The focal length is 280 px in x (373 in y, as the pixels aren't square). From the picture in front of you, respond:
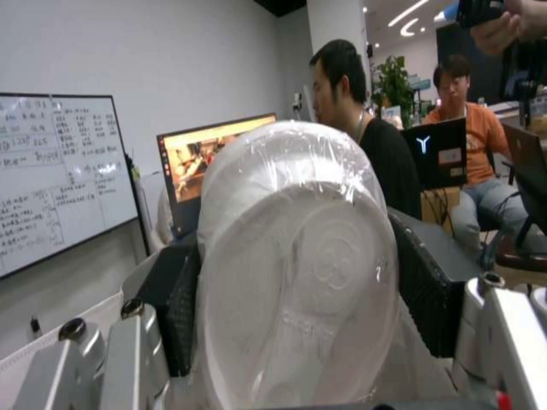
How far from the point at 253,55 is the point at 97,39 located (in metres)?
3.032

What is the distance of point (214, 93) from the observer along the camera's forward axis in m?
4.045

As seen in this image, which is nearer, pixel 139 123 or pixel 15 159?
pixel 15 159

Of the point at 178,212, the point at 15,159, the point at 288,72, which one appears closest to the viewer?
the point at 178,212

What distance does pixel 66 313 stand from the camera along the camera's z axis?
7.479 feet

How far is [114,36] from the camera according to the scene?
2696mm

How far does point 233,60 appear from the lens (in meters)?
4.528

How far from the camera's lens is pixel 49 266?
2.170 metres

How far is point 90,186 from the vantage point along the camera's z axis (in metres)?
2.327

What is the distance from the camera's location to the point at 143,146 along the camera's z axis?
2915 millimetres

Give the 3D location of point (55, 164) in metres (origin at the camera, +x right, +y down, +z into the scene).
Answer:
(-1.641, -0.245, 2.079)

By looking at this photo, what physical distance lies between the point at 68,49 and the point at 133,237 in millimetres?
1392

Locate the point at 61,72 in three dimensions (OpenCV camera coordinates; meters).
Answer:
(-1.731, -0.836, 2.250)

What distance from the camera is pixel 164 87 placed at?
3214mm

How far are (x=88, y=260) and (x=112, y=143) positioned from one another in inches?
32.15

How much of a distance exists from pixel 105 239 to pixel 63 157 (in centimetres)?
71.1

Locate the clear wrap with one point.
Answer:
[319, 154]

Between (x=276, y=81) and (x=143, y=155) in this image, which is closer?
(x=143, y=155)
